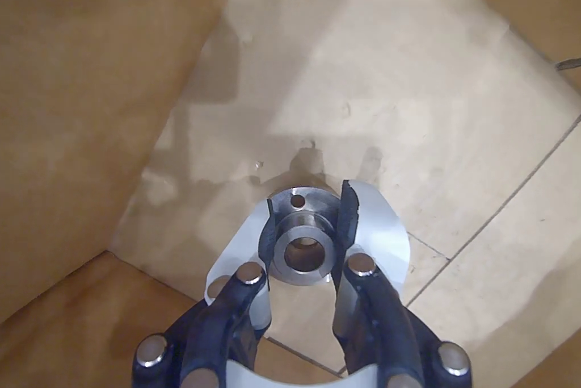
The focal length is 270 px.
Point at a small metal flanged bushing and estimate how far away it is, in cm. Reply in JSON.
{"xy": [303, 251], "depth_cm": 13.6}
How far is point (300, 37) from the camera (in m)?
0.126
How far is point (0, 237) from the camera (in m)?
0.077
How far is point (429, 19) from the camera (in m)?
0.121
